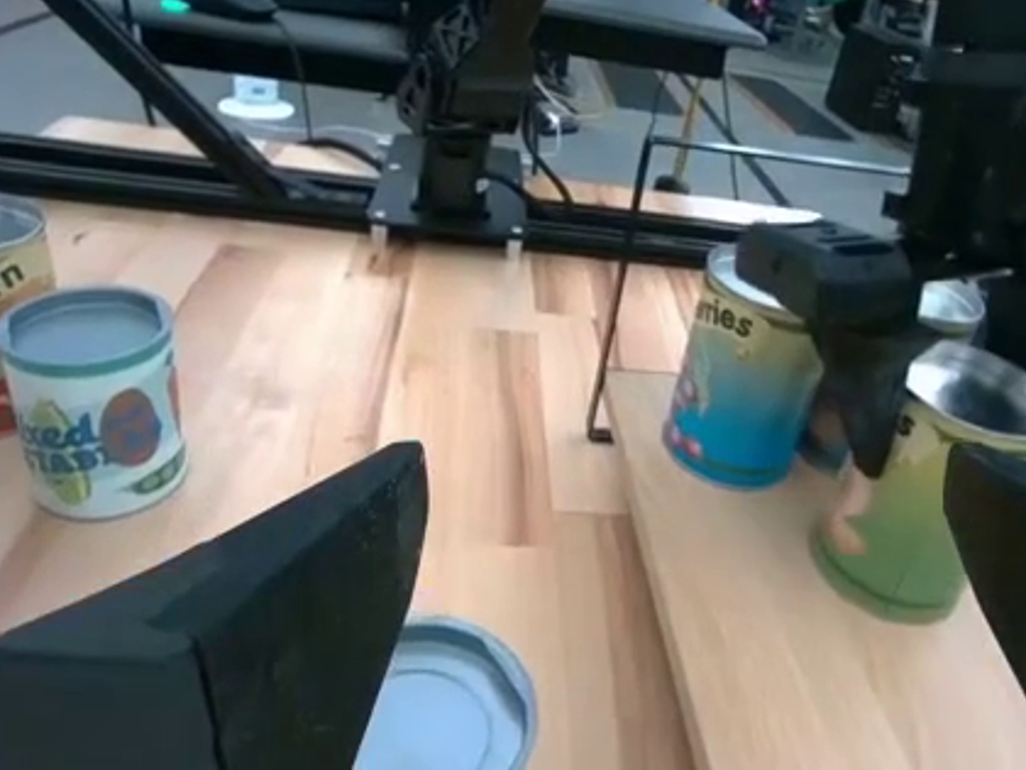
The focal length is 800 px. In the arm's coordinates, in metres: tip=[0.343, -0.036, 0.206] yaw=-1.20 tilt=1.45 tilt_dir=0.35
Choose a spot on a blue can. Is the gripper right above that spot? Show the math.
Blue can: pixel (734, 367)
Where the gripper would land: below the image
Offset right in the image ≈ 0.059 m
Offset up in the image ≈ 0.218 m
Image right, in the arm's axes = (cos(yaw), sin(yaw)) = (cos(-1.20), sin(-1.20)) = (0.362, -0.932)
Image up, in the arm's axes = (-sin(yaw), cos(yaw)) = (0.932, 0.362)
Move = offset right * image right + offset up * image up = 0.059 * (0.362, -0.932) + 0.218 * (0.932, 0.362) = (0.225, 0.024) m
New position = tip + move = (0.343, -0.036) + (0.225, 0.024) = (0.568, -0.012) m
Distance to move = sqrt(0.225^2 + 0.024^2) = 0.226 m
Lined up (within 0.02 m)? 0.226 >= 0.02, so no
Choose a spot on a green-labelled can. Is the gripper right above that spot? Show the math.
Green-labelled can: pixel (919, 499)
Where the gripper would land: below the image
Offset right in the image ≈ 0.128 m
Offset up in the image ≈ 0.154 m
Image right, in the arm's axes = (cos(yaw), sin(yaw)) = (cos(-1.20), sin(-1.20)) = (0.362, -0.932)
Image up, in the arm's axes = (-sin(yaw), cos(yaw)) = (0.932, 0.362)
Move = offset right * image right + offset up * image up = 0.128 * (0.362, -0.932) + 0.154 * (0.932, 0.362) = (0.190, -0.064) m
New position = tip + move = (0.343, -0.036) + (0.190, -0.064) = (0.533, -0.100) m
Distance to move = sqrt(0.190^2 + (-0.064)^2) = 0.200 m
Lined up (within 0.02 m)? 0.200 >= 0.02, so no
